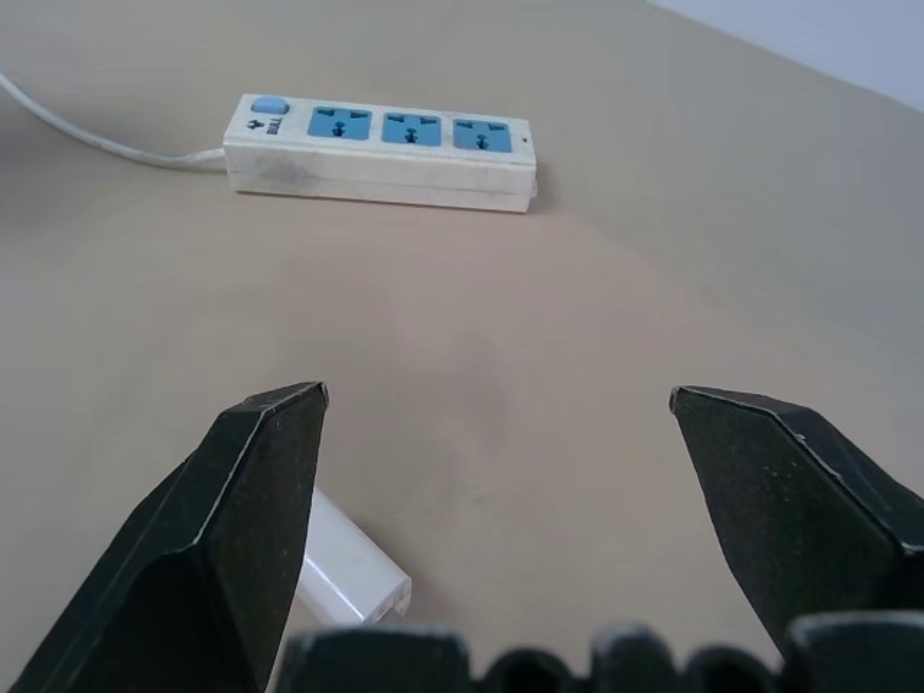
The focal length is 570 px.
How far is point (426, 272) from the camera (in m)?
0.305
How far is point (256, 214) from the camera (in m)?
0.320
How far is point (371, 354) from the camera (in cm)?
26.3
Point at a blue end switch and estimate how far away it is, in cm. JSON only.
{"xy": [482, 136], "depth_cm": 33.0}
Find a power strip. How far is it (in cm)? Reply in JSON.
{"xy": [306, 147], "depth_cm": 30.6}
